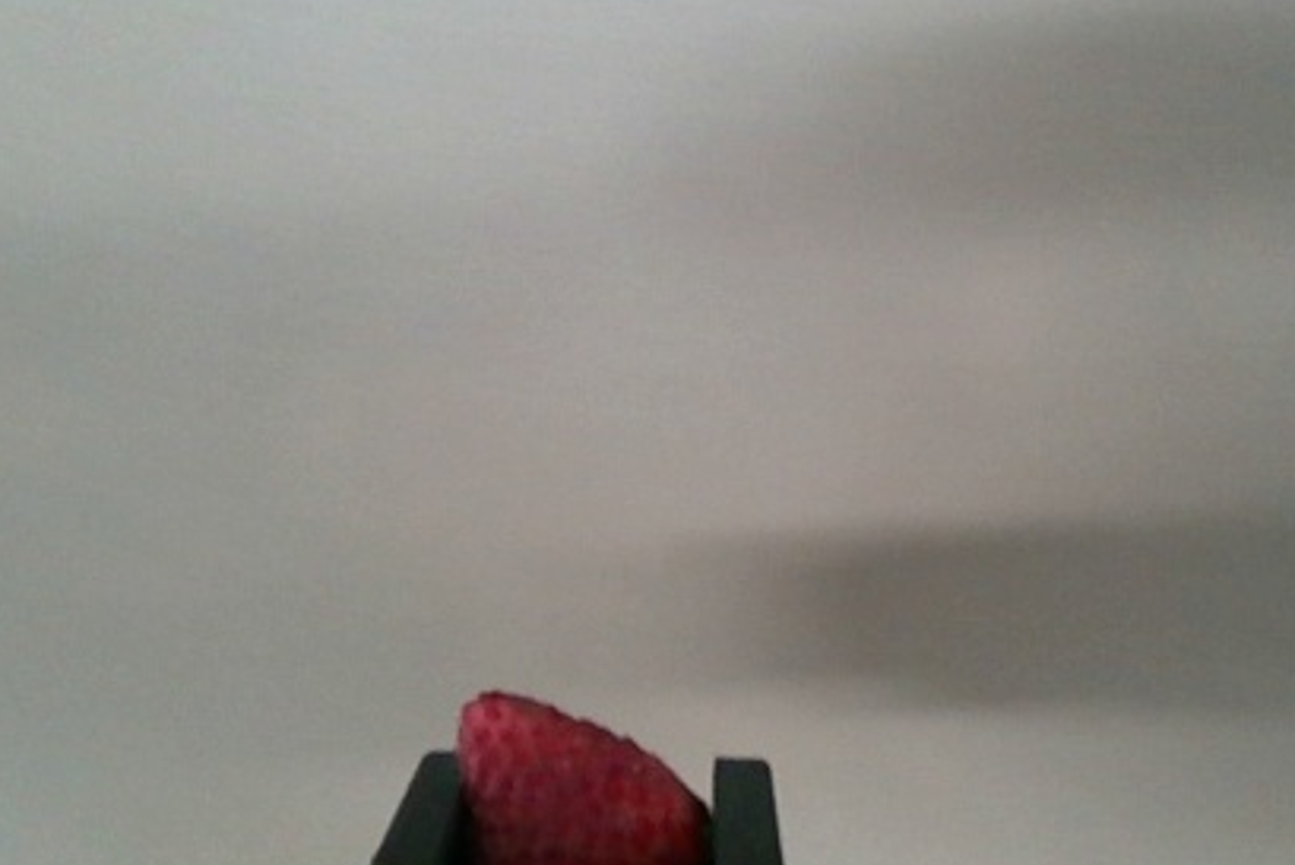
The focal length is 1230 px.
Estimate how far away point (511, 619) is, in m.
0.24
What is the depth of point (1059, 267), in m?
0.20
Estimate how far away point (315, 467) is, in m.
0.24
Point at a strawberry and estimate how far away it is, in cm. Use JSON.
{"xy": [587, 828], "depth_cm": 13.8}
